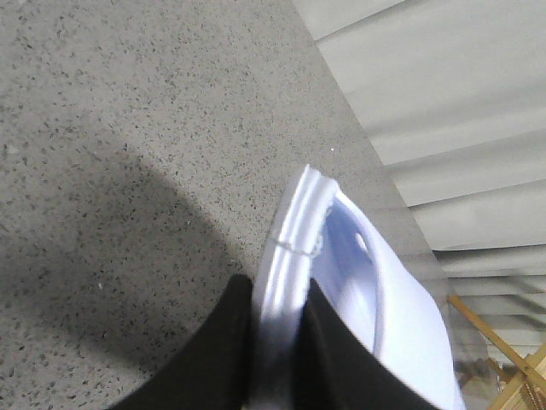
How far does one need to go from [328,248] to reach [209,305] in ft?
0.53

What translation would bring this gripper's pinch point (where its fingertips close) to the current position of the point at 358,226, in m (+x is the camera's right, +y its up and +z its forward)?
(0.031, 0.019, 0.035)

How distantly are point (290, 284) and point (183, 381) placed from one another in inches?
1.37

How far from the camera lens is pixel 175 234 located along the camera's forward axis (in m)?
0.27

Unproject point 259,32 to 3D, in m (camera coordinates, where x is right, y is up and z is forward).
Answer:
(-0.013, 0.149, 0.403)

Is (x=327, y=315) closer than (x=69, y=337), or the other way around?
(x=327, y=315)

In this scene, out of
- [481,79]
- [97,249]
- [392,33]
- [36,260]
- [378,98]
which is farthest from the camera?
[378,98]

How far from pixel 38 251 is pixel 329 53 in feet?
1.40

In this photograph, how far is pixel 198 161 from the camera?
0.983ft

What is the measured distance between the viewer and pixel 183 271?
27.2 centimetres

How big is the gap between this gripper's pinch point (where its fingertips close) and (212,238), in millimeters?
188

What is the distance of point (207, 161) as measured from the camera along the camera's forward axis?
0.31 meters

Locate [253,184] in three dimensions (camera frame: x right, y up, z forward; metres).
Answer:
(-0.017, 0.002, 0.355)

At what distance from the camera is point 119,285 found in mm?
230

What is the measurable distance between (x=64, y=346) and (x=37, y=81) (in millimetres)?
128

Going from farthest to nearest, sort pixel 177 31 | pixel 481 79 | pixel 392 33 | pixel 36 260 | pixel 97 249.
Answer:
1. pixel 481 79
2. pixel 392 33
3. pixel 177 31
4. pixel 97 249
5. pixel 36 260

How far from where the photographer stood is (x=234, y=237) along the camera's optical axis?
0.32 meters

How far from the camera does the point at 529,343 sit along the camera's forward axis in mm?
1219

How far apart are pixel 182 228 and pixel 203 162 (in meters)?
0.05

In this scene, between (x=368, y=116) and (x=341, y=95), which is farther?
(x=368, y=116)

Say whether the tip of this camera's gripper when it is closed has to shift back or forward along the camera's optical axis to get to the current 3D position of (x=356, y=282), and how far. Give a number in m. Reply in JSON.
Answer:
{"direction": "forward", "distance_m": 0.036}

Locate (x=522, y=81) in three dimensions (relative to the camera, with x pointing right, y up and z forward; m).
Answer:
(0.313, 0.133, 0.534)

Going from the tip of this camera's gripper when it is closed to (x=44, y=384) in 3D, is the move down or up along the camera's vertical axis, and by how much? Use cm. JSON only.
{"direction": "down", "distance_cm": 5.5}

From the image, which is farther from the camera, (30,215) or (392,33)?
(392,33)

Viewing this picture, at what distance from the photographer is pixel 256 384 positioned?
9.1cm

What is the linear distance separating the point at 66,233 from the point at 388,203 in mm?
544

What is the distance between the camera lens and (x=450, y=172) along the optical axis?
68.1 cm
